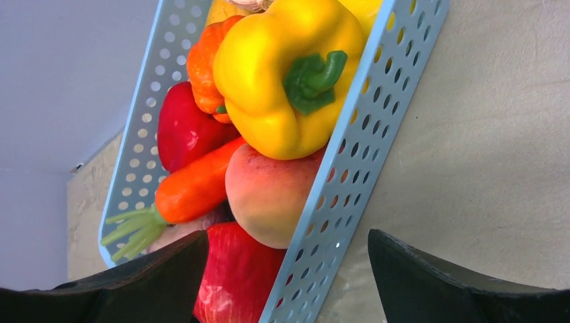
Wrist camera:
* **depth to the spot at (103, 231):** 278 mm
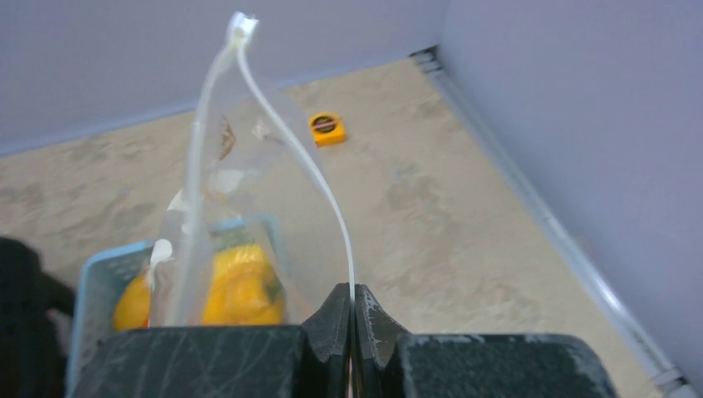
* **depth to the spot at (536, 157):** 565 mm
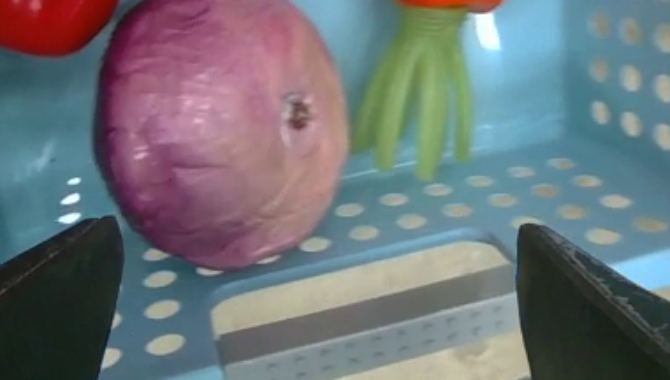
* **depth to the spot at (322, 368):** 184 mm
